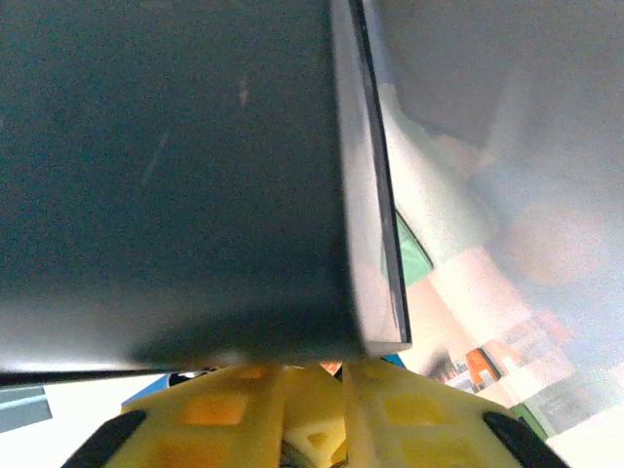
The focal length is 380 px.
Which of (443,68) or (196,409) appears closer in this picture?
(196,409)

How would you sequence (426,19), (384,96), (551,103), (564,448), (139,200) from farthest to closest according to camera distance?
(564,448), (384,96), (426,19), (551,103), (139,200)

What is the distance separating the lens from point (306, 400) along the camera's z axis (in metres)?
0.113

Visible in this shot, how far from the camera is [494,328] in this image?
343mm

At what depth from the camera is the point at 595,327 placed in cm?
13.5

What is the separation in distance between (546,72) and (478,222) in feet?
0.396

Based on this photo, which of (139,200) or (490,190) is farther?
(490,190)

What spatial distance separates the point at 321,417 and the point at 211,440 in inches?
2.18

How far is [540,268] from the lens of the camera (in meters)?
0.149

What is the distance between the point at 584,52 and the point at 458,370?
576 millimetres

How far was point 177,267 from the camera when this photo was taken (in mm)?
48

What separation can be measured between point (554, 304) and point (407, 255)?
0.314 meters

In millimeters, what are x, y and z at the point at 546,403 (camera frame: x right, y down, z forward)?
(207, 149, 329)

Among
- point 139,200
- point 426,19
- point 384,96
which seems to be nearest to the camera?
point 139,200

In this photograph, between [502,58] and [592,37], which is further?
[502,58]

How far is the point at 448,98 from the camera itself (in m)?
0.132

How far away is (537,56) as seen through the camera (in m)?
0.078

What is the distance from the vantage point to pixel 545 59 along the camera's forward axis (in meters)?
0.076

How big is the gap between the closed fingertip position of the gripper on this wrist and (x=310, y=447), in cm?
2.5

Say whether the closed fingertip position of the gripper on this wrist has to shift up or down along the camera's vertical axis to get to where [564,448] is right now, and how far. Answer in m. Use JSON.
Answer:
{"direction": "down", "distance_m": 0.200}

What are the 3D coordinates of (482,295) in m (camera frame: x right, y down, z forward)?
(0.138, 0.051, 0.304)

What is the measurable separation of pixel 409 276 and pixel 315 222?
45.9cm

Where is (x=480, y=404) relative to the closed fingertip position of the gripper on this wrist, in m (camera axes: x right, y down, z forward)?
(0.029, -0.004, -0.027)

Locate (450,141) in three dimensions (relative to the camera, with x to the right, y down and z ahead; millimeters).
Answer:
(58, -37, 156)

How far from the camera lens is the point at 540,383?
0.298 metres

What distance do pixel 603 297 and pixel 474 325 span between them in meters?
0.395

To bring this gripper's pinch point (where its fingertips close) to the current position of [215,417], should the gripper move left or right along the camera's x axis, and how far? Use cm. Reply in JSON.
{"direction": "left", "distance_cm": 1.9}
